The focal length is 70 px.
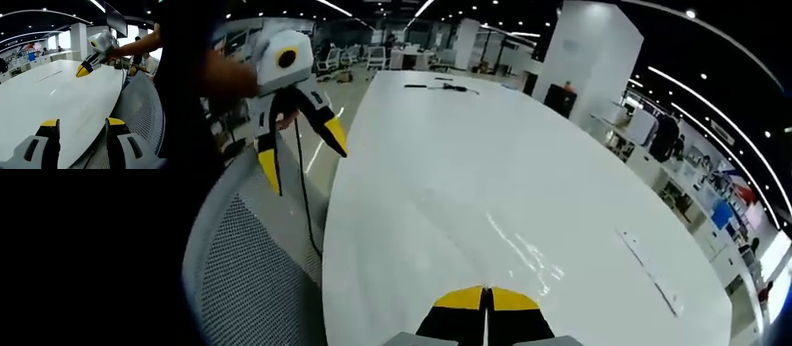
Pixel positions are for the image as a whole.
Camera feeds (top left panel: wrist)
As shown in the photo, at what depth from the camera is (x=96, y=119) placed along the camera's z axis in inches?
10.02

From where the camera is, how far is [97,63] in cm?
25.3

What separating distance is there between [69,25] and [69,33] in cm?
84.3

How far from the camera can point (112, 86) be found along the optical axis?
0.45 meters

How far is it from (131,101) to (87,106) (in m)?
0.18

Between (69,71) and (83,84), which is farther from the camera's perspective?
(69,71)

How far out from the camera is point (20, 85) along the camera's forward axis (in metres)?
0.48

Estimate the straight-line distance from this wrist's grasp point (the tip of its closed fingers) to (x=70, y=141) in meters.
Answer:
0.14

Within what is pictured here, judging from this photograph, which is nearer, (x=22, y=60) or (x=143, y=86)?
(x=143, y=86)

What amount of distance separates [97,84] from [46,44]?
295.70 inches

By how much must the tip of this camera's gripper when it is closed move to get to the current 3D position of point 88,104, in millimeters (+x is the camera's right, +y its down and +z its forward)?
(26, 40, 201)

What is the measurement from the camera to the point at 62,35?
203.58 inches

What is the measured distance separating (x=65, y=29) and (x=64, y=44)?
1324 mm

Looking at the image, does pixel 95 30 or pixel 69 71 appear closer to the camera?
pixel 69 71

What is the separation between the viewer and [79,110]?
0.29m

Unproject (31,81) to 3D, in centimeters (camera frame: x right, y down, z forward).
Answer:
(-48.3, -2.8, 55.1)

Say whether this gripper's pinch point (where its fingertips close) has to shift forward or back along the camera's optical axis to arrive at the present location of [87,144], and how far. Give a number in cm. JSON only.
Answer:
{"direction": "forward", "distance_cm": 4.5}

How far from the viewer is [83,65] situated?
281 millimetres

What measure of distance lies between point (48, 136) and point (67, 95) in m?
0.33

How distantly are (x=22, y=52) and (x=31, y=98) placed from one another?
6447 mm

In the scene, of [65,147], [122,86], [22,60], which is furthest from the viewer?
[22,60]

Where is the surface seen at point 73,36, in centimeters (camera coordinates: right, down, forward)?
(-65.9, -306.2, 404.5)

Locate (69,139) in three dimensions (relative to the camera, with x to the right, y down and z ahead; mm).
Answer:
(-46, 171, 183)

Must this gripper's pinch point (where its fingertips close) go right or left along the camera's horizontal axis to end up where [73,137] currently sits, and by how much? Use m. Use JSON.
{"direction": "left", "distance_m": 0.025}

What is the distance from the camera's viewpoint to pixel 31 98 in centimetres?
35.0

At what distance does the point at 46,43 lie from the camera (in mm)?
5738

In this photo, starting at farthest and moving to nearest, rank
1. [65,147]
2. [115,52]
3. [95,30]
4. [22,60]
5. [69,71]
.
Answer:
[95,30] → [22,60] → [69,71] → [115,52] → [65,147]
